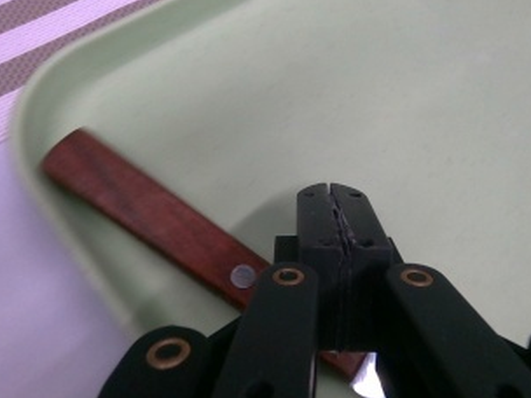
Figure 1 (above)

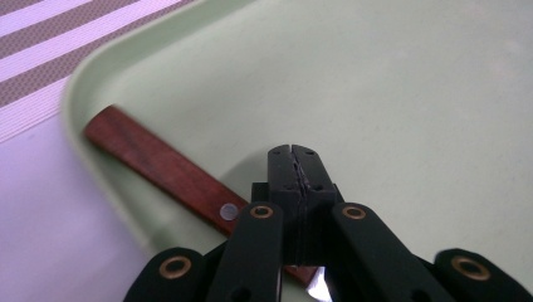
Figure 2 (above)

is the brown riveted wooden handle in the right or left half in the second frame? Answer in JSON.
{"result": "left"}

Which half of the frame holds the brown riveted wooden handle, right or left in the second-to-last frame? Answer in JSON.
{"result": "left"}

